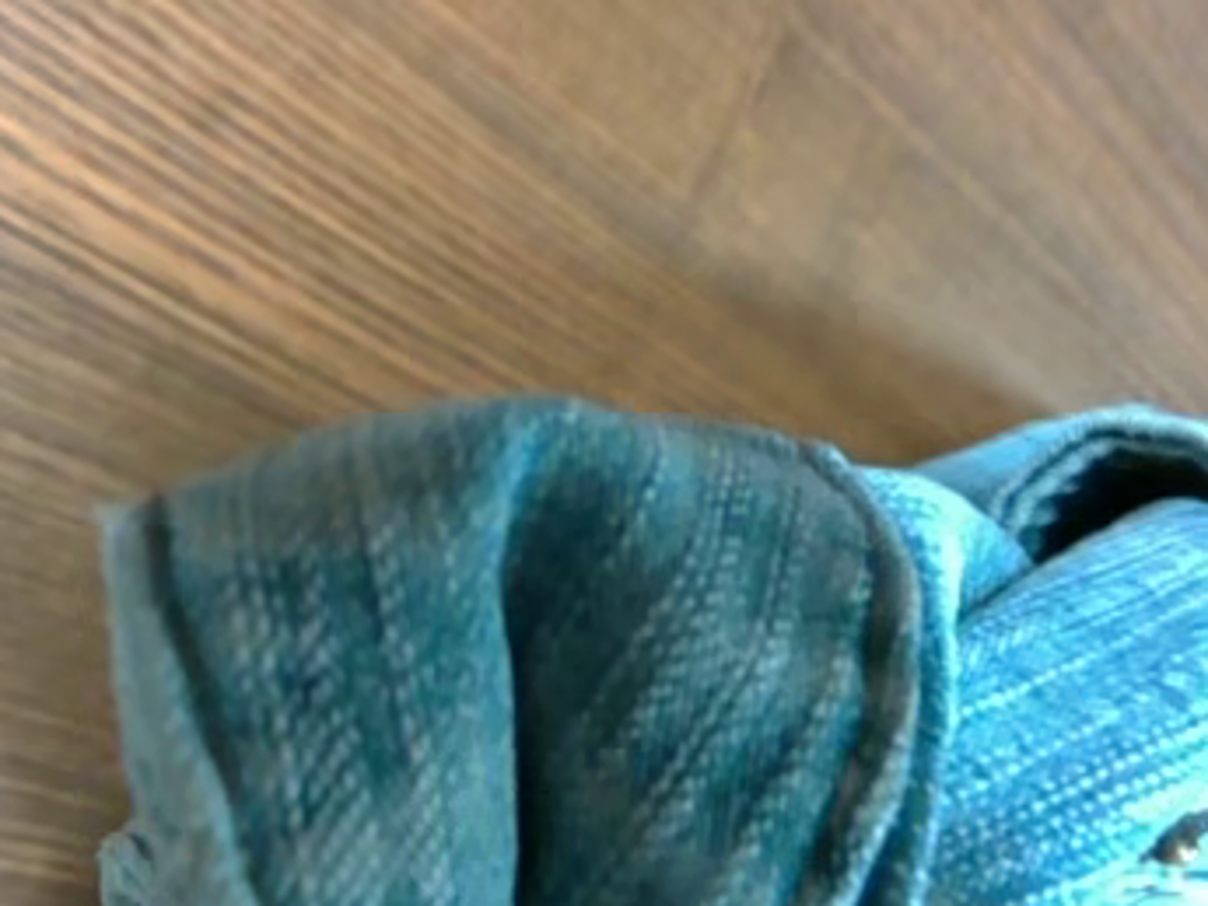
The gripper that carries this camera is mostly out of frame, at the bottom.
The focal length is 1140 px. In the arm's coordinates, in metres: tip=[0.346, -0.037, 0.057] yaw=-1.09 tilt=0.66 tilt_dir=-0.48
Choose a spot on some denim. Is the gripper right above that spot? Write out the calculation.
Denim: at (681, 739)
Going straight down, the gripper lands at: (238, 688)
Error right in the image ≈ 0.018 m
Error up in the image ≈ 0.010 m (as if seen from straight overhead; perspective puts the point's pixel below the landing spot)
Image right, in the arm's axes = (cos(yaw), sin(yaw)) = (cos(-1.09), sin(-1.09)) = (0.462, -0.887)
Image up, in the arm's axes = (-sin(yaw), cos(yaw)) = (0.887, 0.462)
Move = error right × image right + error up × image up = 0.018 × (0.462, -0.887) + 0.010 × (0.887, 0.462) = (0.017, -0.011) m
Target = tip + move = (0.346, -0.037) + (0.017, -0.011) = (0.363, -0.048) m
Distance to move = √(0.017² + (-0.011)²) = 0.02025 m
Lined up (within 0.02 m)? 0.02025 ≥ 0.02, so no
